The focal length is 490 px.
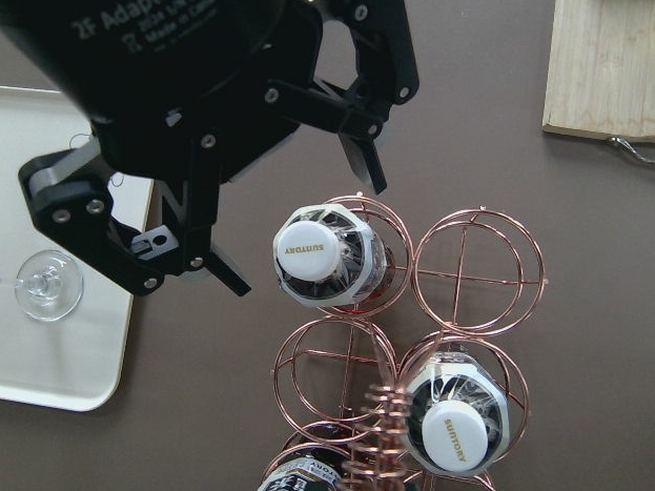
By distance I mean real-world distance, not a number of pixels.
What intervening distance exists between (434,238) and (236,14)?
369 mm

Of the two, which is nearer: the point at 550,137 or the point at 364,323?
the point at 364,323

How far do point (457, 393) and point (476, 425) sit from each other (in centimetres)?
2.1

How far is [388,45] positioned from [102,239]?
12.4 cm

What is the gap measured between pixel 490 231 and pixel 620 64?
0.679 ft

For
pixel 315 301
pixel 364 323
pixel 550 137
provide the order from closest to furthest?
pixel 315 301
pixel 364 323
pixel 550 137

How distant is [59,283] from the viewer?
0.48 metres

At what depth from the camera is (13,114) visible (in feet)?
1.68

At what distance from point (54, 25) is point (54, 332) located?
1.459 feet

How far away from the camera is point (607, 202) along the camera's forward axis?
1.517 ft

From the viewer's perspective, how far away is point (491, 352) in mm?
449

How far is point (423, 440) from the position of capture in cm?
26.9

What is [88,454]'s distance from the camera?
461 mm

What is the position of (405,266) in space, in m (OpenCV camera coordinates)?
(0.074, 0.020, 0.466)

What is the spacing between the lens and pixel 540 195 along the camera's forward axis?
46.7 centimetres

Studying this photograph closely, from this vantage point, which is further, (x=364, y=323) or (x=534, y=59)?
(x=534, y=59)

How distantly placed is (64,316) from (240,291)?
0.33 meters

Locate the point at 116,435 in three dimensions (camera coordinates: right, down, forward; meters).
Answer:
(-0.200, 0.181, 0.462)

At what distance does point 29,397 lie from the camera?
466 millimetres

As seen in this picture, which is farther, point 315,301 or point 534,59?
point 534,59

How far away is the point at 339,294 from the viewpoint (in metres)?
0.28

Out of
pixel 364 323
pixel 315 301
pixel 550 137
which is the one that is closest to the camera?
pixel 315 301

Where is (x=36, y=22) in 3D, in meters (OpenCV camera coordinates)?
(-0.064, -0.049, 0.106)
